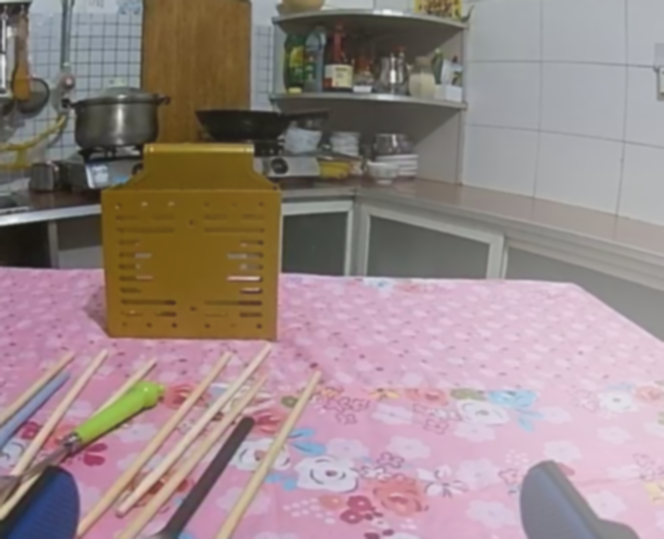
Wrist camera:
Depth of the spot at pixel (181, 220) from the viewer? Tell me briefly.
0.43 metres, roughly.
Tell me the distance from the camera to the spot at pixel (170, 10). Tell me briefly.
Estimated at 1.69 metres.
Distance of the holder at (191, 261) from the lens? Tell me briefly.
About 0.44 metres from the camera.
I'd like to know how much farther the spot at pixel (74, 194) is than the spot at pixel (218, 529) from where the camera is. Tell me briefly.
My estimate is 1.08 metres.
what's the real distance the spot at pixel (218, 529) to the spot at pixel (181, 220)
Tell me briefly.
Roughly 0.27 metres in a straight line.
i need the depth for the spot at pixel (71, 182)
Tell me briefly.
Depth: 1.39 metres.
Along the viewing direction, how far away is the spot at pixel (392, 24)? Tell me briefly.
Looks like 1.88 metres.
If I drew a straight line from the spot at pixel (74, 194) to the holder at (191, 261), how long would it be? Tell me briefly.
About 1.06 metres, straight-line.
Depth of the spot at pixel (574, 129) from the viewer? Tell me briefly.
1.63 metres, roughly.
